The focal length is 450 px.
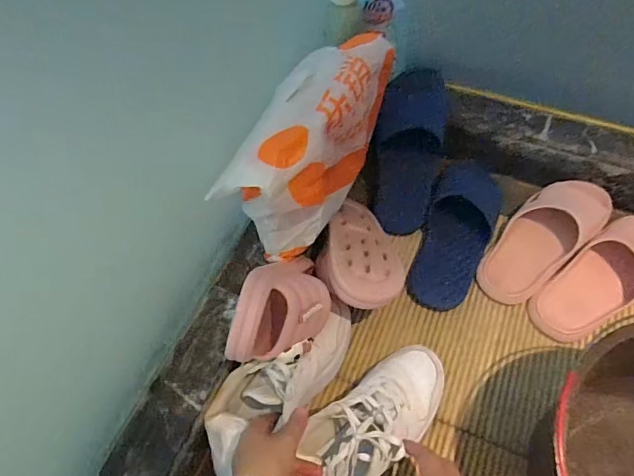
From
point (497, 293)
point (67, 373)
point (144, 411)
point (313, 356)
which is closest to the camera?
point (67, 373)

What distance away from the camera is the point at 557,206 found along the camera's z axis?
0.676 m

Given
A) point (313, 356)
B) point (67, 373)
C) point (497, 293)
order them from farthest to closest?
point (497, 293) > point (313, 356) > point (67, 373)

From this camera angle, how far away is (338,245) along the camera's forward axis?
0.610m

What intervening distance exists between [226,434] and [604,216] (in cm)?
63.0

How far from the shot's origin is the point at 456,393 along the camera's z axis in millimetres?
612

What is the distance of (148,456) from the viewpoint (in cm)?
49.4

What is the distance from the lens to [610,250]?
25.91 inches

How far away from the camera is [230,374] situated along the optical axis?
1.793 feet

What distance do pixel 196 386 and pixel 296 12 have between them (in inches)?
18.75

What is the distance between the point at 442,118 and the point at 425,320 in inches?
12.54

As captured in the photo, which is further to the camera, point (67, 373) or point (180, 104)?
point (180, 104)

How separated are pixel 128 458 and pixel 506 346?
0.505 m

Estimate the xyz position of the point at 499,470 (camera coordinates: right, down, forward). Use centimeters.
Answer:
(22.9, 29.1, 56.7)

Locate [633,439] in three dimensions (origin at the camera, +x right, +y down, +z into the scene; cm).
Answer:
(37.8, 24.0, 53.9)

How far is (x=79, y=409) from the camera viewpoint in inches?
18.37

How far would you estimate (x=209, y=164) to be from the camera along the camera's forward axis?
22.22 inches

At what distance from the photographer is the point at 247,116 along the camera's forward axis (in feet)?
1.913

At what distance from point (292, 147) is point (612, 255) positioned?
51.5 centimetres

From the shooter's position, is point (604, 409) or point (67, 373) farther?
point (604, 409)

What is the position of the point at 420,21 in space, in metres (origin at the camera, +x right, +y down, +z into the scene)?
(0.154, -0.324, 0.674)

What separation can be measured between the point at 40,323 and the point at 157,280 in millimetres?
135

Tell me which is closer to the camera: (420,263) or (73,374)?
(73,374)
